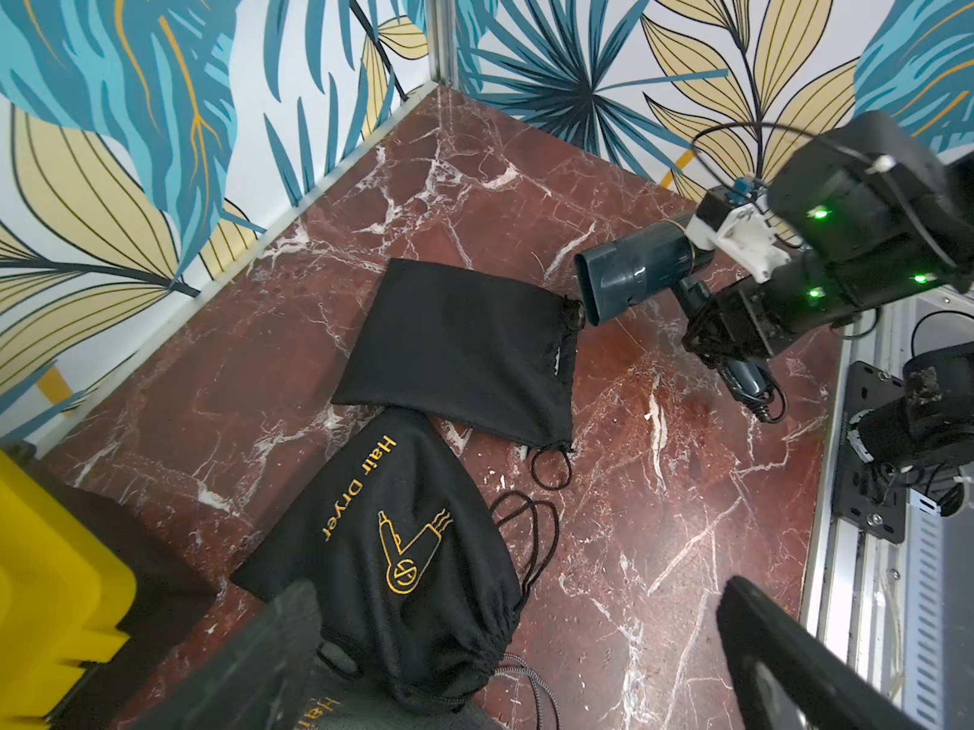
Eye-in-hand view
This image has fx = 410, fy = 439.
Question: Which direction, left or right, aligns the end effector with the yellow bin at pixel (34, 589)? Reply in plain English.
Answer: Left, no doubt.

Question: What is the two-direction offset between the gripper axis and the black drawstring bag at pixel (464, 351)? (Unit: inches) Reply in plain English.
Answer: In the gripper frame, pointing the fingers straight at the black drawstring bag at pixel (464, 351) calls for a shift of 2.3 in to the left and 4.2 in down.

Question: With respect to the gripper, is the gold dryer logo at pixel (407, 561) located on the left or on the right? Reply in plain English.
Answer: Confirmed: left.

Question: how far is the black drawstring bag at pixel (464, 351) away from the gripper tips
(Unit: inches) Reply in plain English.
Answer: The black drawstring bag at pixel (464, 351) is 14.6 in away.

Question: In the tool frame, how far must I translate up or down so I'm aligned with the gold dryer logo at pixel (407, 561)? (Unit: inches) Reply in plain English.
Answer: For the arm to point straight at the gold dryer logo at pixel (407, 561), its up/down shift in the gripper's frame is 7.8 in down.

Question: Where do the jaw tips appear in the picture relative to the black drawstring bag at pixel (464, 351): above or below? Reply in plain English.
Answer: The jaw tips appear below the black drawstring bag at pixel (464, 351) in the picture.

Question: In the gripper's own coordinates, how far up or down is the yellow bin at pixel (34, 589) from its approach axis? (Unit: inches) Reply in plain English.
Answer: The up/down move of the end effector in its own frame that lines it up with the yellow bin at pixel (34, 589) is 4.1 in down.

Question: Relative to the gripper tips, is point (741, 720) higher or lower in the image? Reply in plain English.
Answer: In the image, point (741, 720) appears lower than the gripper tips.

